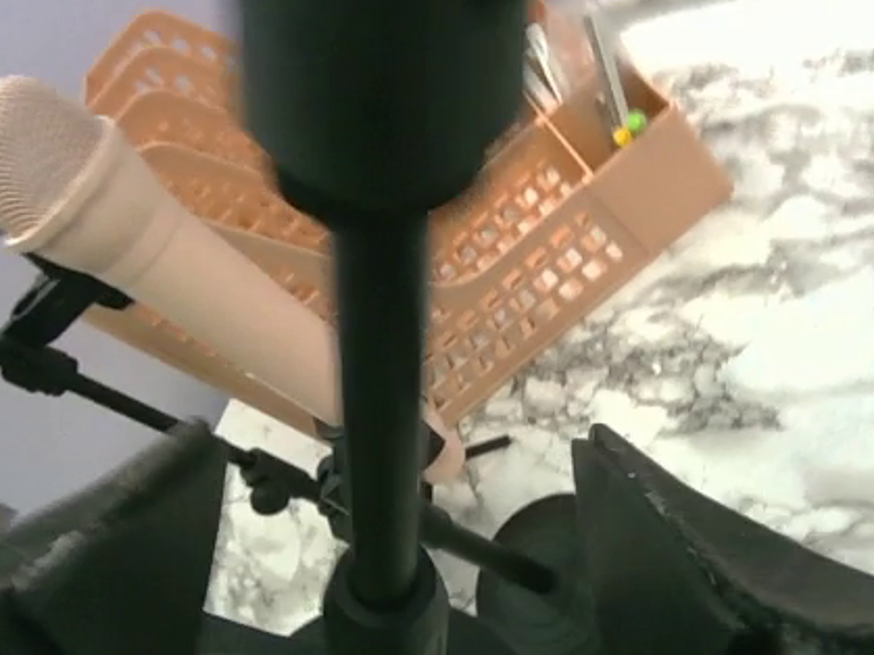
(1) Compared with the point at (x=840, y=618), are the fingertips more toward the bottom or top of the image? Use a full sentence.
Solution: The fingertips are closer to the top edge than the point at (x=840, y=618).
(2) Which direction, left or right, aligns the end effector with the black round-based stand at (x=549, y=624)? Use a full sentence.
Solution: The black round-based stand at (x=549, y=624) lies to the gripper's right.
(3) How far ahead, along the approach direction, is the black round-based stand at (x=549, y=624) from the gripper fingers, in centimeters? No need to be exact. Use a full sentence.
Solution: The fingertips would draw level with the black round-based stand at (x=549, y=624) after a forward move of 9 centimeters.
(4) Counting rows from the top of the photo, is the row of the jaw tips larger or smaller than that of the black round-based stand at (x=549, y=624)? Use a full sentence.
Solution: The row number is smaller for the jaw tips.
